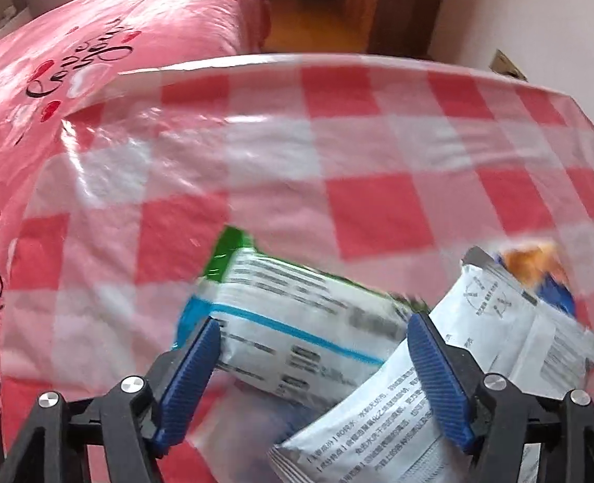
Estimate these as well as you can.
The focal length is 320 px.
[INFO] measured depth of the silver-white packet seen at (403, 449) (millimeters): 86
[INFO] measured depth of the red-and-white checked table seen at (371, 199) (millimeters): 186
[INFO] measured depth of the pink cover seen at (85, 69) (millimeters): 453
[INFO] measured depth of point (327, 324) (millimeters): 123
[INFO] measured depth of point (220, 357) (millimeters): 120
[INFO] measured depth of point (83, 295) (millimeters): 153
